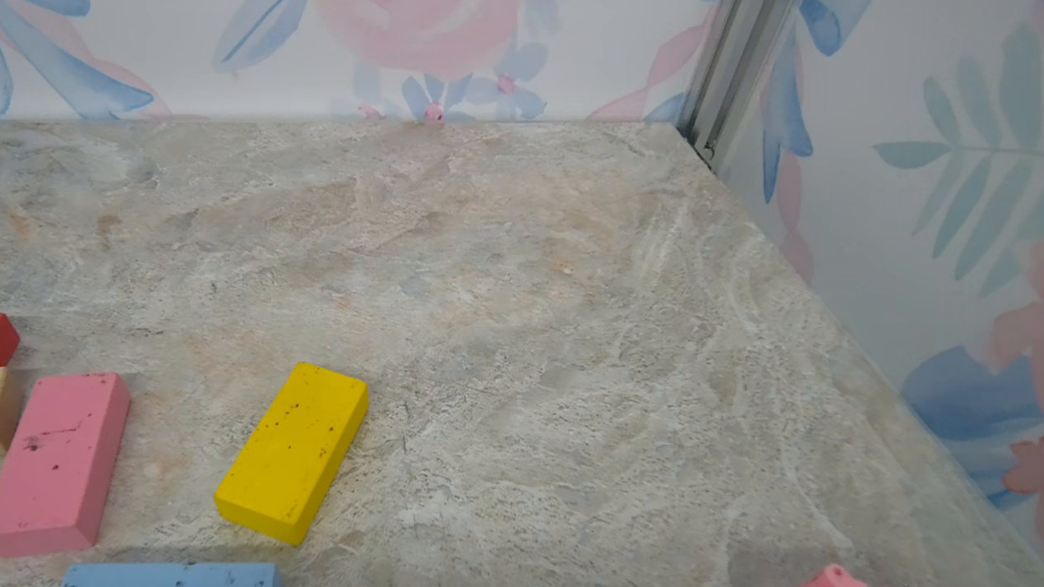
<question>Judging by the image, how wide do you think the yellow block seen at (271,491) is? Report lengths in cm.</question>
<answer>Close to 3.2 cm.</answer>
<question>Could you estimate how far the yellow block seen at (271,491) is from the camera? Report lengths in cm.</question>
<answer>Roughly 18.3 cm.</answer>
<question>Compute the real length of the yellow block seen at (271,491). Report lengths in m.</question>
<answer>I'd guess 0.061 m.</answer>
